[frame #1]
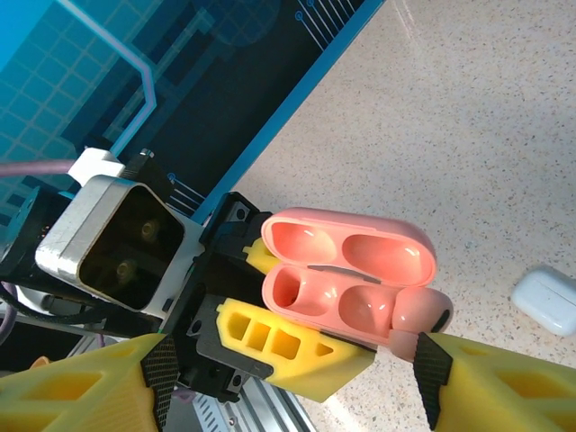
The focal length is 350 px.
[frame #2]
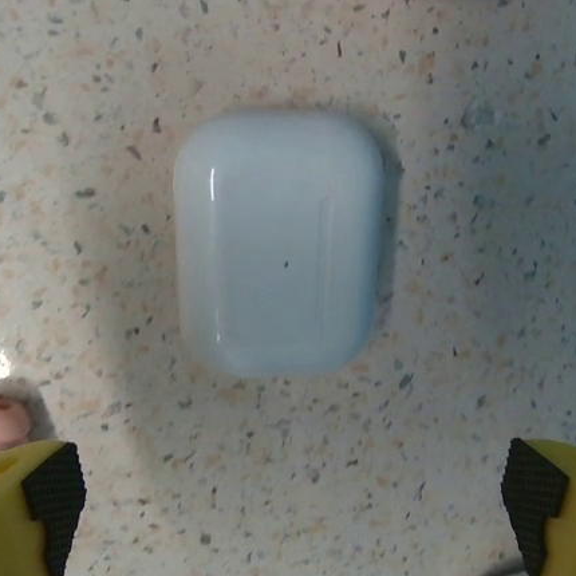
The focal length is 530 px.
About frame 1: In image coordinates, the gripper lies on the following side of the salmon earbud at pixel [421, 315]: left.
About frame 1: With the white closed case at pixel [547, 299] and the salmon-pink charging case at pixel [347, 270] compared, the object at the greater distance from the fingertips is the white closed case.
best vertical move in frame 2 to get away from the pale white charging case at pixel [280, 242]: down
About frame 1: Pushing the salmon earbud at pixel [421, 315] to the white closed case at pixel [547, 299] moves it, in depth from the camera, farther
